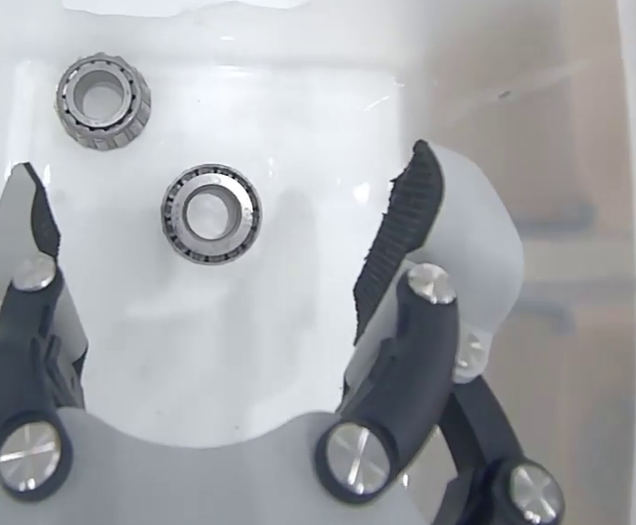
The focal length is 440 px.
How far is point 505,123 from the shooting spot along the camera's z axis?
145 mm

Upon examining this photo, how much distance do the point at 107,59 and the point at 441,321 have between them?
14.4 centimetres

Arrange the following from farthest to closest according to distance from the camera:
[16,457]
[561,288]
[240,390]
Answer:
[240,390], [561,288], [16,457]

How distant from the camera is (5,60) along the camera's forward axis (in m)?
0.143

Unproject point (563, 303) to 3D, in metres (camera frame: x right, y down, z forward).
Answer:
(0.063, 0.010, 0.133)

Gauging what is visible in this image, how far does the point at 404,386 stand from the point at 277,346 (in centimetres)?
11.6

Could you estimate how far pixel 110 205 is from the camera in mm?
164

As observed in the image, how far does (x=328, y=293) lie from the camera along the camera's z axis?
0.635 feet

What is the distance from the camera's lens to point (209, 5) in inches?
4.95

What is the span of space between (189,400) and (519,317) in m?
0.122

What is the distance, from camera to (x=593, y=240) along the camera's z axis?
123 millimetres

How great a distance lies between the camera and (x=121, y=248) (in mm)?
168

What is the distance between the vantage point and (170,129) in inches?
6.59

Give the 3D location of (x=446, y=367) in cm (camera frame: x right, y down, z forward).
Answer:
(2.0, 1.7, 8.3)

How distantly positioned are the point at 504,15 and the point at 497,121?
33 mm

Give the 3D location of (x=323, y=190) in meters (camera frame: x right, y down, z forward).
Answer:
(0.001, -0.030, 0.188)

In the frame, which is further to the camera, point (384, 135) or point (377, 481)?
point (384, 135)

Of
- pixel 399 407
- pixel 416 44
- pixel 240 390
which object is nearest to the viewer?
pixel 399 407

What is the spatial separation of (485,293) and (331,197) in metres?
0.103

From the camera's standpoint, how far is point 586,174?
0.400 ft

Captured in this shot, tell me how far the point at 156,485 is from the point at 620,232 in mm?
113

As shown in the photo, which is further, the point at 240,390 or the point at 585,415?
the point at 240,390

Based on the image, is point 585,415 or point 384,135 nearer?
point 585,415
